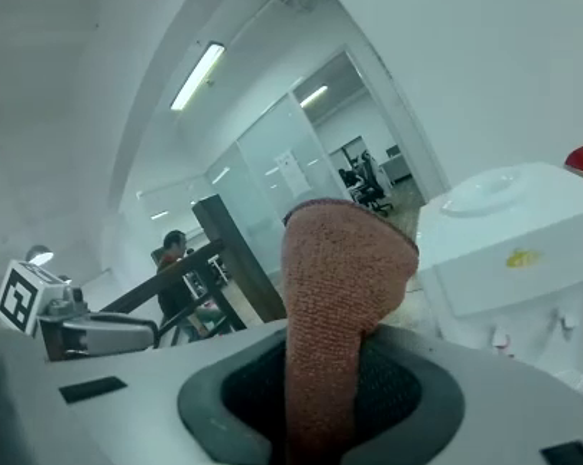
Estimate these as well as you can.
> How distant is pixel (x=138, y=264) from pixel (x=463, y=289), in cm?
roughly 433.8 cm
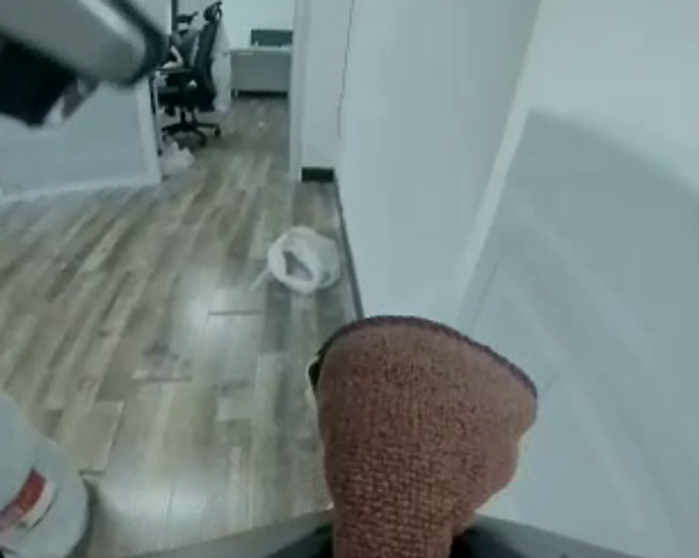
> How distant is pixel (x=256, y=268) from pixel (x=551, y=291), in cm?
roughly 141.2 cm
